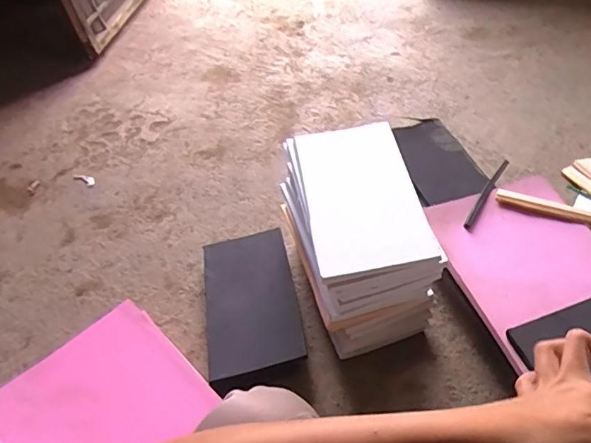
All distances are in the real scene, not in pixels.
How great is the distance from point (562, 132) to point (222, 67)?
0.973 meters

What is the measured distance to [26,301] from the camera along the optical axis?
97.7 centimetres

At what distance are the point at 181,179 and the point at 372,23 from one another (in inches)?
34.53

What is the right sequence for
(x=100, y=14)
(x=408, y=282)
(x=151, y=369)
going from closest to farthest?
(x=408, y=282) < (x=151, y=369) < (x=100, y=14)

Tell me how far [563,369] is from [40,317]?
904 millimetres

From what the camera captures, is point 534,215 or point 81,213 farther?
point 81,213

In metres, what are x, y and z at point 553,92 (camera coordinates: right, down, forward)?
(0.687, -0.342, 1.189)

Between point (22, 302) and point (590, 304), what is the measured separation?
1003 mm

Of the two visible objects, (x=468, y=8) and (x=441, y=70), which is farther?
(x=468, y=8)

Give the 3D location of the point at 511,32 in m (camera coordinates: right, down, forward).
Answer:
(0.686, -0.599, 1.437)

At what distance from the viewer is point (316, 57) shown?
4.797 ft

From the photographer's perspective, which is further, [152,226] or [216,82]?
[216,82]

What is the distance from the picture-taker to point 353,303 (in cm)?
65.9

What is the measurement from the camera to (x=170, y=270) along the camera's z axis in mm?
970

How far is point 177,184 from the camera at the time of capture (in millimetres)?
1125

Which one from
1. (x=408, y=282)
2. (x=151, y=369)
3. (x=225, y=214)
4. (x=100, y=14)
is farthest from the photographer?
(x=100, y=14)

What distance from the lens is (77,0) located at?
146.3 cm

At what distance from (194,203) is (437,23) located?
3.385 ft

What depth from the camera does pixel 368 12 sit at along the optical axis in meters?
1.635

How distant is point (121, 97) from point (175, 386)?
0.924 meters

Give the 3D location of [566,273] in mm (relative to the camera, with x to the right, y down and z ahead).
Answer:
(437, 83, 709)

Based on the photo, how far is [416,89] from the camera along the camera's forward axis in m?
1.285

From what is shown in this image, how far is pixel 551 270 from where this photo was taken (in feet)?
2.367
